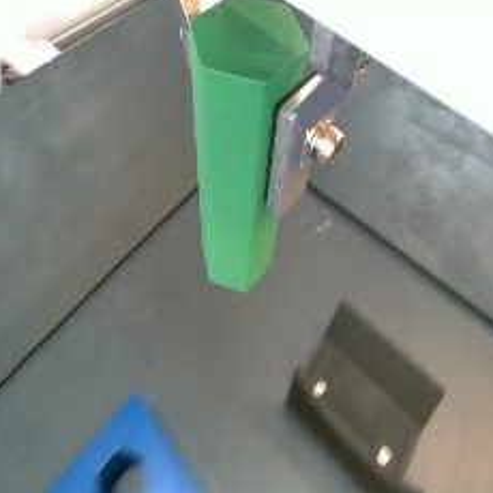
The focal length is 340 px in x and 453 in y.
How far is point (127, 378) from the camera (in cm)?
38.7
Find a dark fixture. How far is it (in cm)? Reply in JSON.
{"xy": [365, 395], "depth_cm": 36.5}
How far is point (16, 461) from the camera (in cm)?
34.8
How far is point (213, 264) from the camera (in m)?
0.180
